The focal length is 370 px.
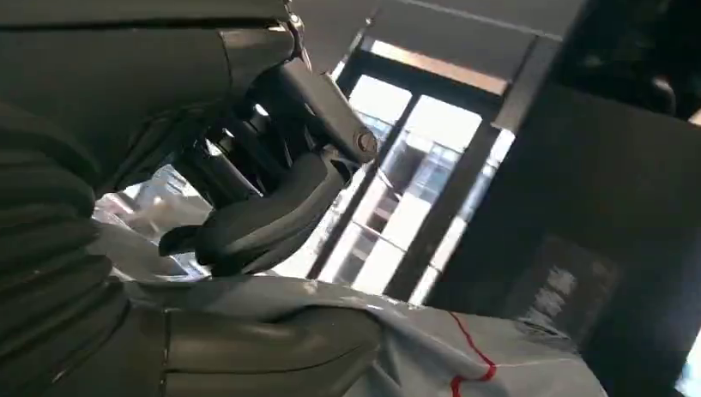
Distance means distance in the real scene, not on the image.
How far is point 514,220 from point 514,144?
5.5 cm

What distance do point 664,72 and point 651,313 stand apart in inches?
6.03

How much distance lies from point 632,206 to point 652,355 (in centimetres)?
8.1

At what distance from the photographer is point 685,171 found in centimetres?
20.7

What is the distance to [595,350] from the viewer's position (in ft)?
0.637

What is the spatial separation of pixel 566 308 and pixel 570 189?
72 mm

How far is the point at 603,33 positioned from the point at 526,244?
0.537 ft

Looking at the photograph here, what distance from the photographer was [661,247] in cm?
19.9

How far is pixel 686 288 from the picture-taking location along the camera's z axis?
0.617 ft

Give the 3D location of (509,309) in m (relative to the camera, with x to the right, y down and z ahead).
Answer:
(0.095, 0.066, 0.216)

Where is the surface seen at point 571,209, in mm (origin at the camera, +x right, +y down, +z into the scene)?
(135, 7, 222)

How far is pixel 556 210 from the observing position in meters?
0.226

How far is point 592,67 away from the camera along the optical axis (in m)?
0.250

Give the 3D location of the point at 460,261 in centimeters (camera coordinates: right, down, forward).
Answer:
(7.1, 4.1, 23.8)

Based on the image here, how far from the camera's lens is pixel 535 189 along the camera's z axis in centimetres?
23.5

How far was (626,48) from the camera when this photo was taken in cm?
24.5

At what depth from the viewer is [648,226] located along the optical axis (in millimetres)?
204

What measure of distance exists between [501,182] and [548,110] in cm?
6.1
